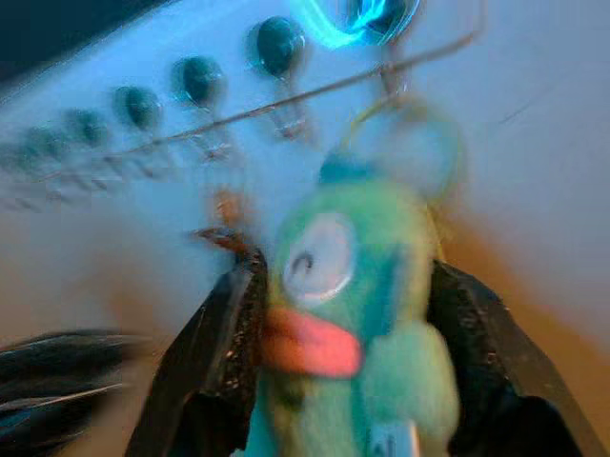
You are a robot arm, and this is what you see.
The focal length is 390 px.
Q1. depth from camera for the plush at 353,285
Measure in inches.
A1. 3.6 in

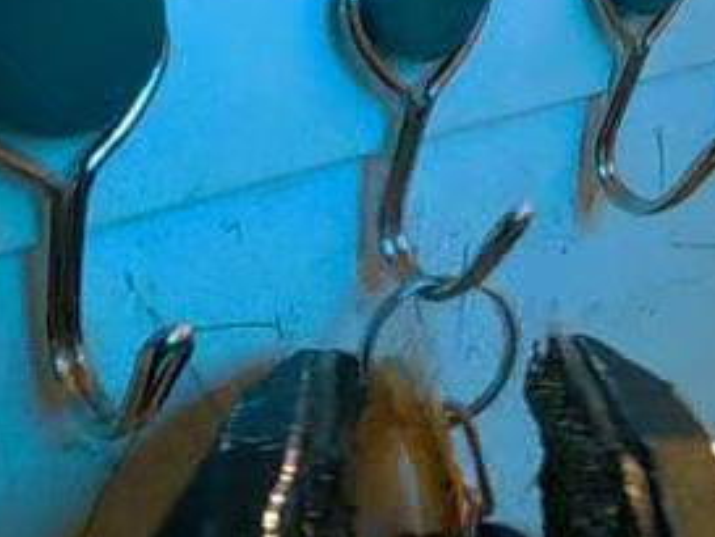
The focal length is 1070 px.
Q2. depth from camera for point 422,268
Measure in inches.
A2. 5.3 in

